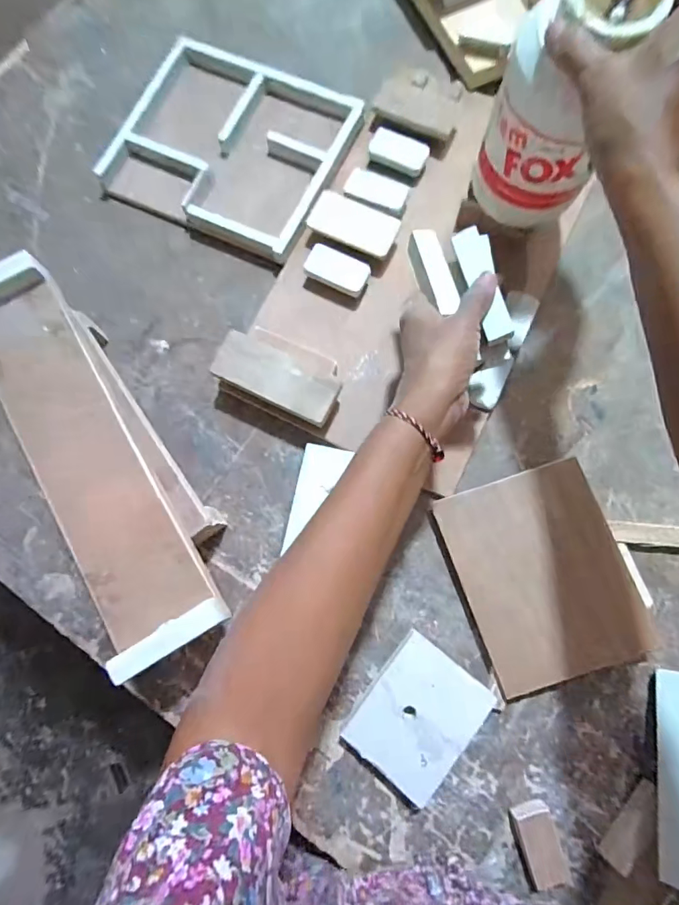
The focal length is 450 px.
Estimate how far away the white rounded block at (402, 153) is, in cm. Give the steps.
Edge pixels: (369, 141), (425, 164)
Real size ~ 6.2 cm
Size in pixels = sqrt((425 - 369)**2 + (164 - 141)**2) = 61 px
Distance = focal length * real size / size in pixels = 450 * 6.2 / 61 = 45.7 cm
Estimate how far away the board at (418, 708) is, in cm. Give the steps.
Edge pixels: (457, 664), (378, 773)
Real size ~ 11.0 cm
Size in pixels = sqrt((457 - 378)**2 + (773 - 664)**2) = 135 px
Distance = focal length * real size / size in pixels = 450 * 11.0 / 135 = 36.7 cm
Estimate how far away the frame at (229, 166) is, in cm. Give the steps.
Edge pixels: (134, 107), (329, 186)
Real size ~ 22.0 cm
Size in pixels = sqrt((329 - 134)**2 + (186 - 107)**2) = 210 px
Distance = focal length * real size / size in pixels = 450 * 22.0 / 210 = 47.1 cm
